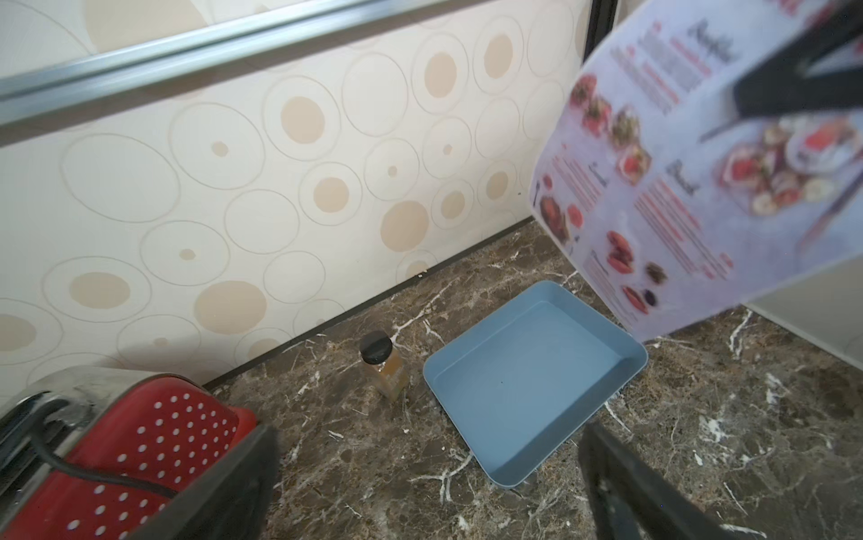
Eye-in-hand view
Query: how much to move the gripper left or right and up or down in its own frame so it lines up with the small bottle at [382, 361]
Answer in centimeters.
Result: Left: 6.0 centimeters / down: 19.2 centimeters
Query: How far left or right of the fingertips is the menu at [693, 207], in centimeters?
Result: Right: 11.5 centimeters
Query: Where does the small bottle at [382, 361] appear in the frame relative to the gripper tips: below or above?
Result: Above
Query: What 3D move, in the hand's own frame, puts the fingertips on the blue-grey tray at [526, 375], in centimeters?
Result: Right: 14.5 centimeters / down: 24.5 centimeters / forward: 27.0 centimeters
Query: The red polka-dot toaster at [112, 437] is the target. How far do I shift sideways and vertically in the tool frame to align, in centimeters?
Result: Left: 30.0 centimeters / down: 17.4 centimeters
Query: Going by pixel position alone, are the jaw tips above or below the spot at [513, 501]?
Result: Above
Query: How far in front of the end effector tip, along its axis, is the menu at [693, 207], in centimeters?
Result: About 6.6 centimeters
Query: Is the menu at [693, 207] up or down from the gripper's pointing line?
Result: Up
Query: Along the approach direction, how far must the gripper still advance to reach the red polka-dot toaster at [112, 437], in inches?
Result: About 5.0 inches
